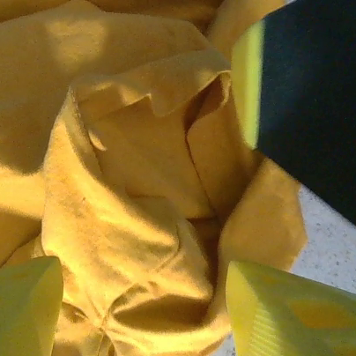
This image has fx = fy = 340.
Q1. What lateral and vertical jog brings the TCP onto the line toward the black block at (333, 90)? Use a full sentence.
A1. Aligning the claw with the black block at (333, 90) in the gripper frame takes 40 mm to the right and 51 mm up.

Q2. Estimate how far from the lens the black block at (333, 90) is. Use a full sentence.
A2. Along the camera's viewing axis, the black block at (333, 90) is 73 mm out.

